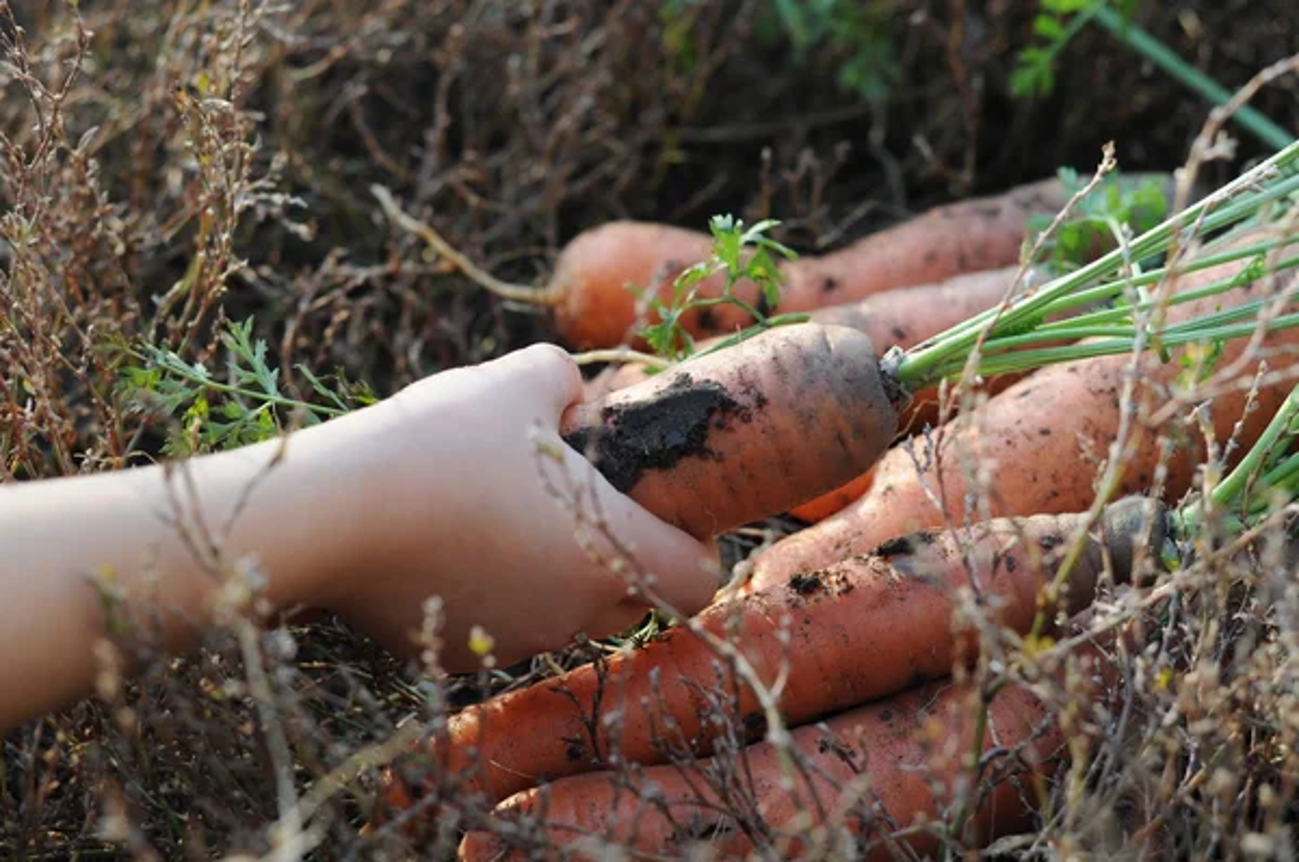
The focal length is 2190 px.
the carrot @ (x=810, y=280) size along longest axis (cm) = 22
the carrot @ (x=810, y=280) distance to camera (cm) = 66
